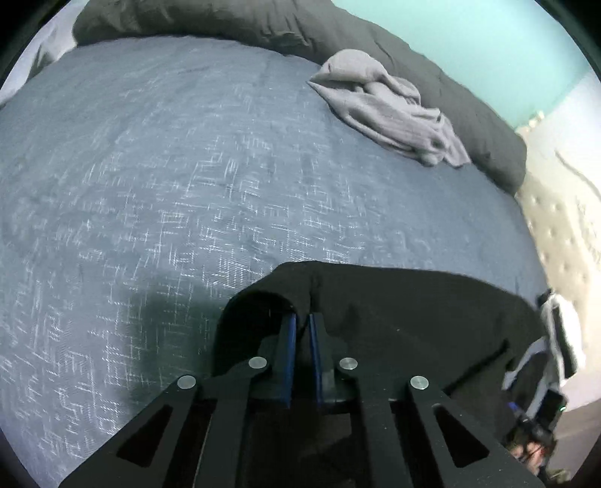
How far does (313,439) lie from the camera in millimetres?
104

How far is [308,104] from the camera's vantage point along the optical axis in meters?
0.308

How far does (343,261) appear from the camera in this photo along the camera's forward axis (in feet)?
0.656

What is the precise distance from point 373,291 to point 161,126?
0.852 ft

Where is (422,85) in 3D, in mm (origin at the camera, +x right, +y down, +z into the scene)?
(339, -477, 448)

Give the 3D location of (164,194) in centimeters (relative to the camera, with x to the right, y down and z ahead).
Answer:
(-10.7, -4.8, 15.4)

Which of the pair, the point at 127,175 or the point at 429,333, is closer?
the point at 127,175

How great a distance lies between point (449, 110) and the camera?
517 millimetres

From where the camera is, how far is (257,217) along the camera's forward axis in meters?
0.182

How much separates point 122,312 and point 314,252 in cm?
15.2

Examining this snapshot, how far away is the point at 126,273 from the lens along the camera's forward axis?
0.119 m

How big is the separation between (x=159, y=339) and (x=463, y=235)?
0.467 meters

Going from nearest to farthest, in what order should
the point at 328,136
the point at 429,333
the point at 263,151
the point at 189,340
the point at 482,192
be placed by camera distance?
the point at 189,340, the point at 429,333, the point at 263,151, the point at 328,136, the point at 482,192

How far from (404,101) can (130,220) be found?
1.590ft

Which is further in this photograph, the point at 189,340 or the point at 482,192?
the point at 482,192

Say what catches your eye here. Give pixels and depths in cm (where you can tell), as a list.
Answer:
- dark grey duvet roll (263, 22)
- tufted headboard (564, 232)
- blue-grey bedspread (188, 169): 17.2 cm
- crumpled grey garment (390, 113): 30.9 cm

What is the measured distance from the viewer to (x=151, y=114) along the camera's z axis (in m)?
0.179

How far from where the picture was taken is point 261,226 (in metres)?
0.180
